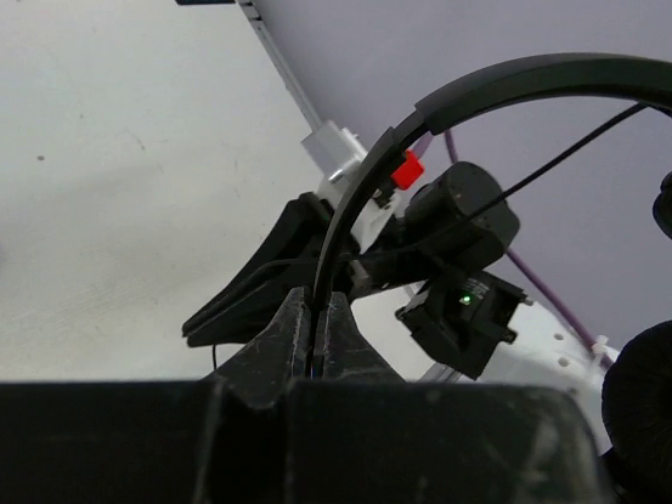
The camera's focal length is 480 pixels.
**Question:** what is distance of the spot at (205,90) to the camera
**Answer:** ~0.669 metres

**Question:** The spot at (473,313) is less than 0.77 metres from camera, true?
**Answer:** yes

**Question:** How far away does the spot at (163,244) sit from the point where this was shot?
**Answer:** ~0.560 metres

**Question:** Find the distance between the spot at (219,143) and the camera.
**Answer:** ~0.653 metres

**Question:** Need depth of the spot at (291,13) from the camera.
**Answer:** ~0.792 metres

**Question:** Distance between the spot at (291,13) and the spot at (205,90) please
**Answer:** ~0.237 metres

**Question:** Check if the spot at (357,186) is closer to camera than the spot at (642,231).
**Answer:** yes

